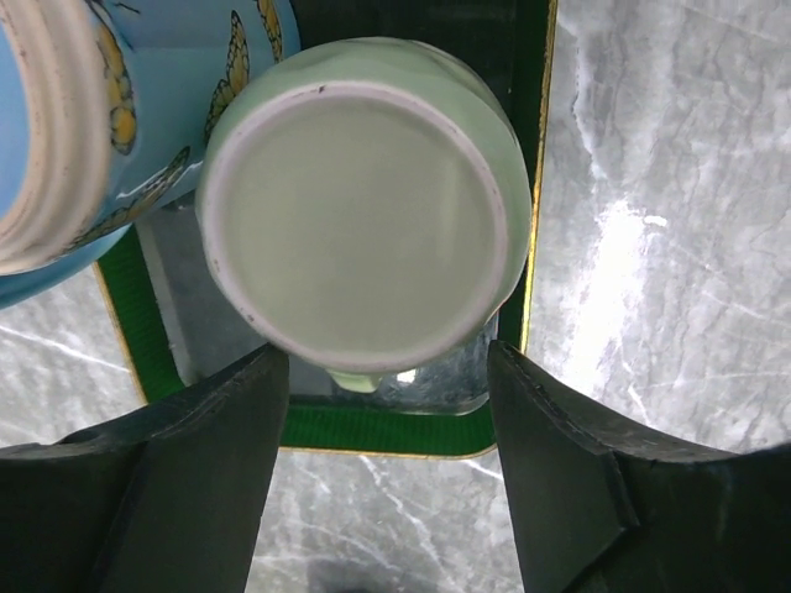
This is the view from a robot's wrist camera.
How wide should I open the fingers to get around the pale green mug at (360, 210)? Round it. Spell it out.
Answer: Eight centimetres.
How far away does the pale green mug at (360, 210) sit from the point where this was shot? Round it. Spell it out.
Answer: Ten centimetres.
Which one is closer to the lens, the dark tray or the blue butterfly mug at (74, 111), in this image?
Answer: The blue butterfly mug.
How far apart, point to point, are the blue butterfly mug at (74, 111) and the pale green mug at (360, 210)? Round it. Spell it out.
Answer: Five centimetres.
